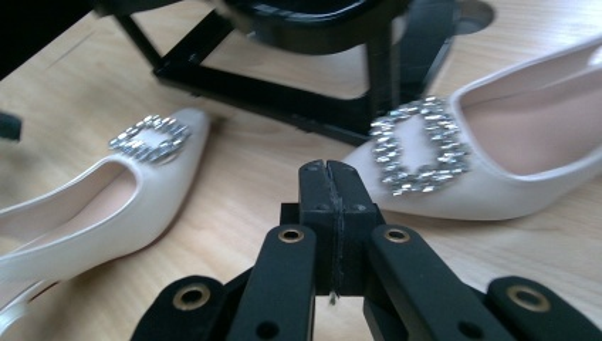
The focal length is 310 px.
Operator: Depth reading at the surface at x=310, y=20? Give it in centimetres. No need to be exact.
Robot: 13 cm
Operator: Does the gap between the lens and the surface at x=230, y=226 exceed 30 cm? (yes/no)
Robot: no
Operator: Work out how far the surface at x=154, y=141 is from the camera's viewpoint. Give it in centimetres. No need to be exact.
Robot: 21 cm
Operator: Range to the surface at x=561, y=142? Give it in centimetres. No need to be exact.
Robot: 16 cm
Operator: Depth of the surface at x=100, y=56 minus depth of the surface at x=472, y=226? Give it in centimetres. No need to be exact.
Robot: 24 cm
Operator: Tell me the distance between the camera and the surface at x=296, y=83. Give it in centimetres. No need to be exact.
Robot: 27 cm
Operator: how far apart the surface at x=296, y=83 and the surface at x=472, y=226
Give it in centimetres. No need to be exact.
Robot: 18 cm
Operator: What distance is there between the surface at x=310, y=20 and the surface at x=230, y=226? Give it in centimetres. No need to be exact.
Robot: 14 cm
